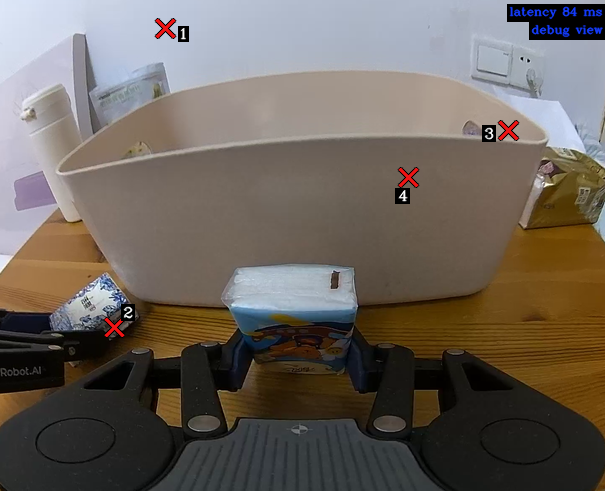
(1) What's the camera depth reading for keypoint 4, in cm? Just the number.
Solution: 12.2
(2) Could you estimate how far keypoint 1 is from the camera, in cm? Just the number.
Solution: 46.2
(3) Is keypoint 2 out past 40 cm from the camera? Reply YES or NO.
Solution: NO.
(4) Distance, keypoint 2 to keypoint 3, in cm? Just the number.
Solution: 29.9
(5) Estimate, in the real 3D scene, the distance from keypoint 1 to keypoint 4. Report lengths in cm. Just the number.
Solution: 60.8
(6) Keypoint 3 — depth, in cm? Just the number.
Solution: 17.0
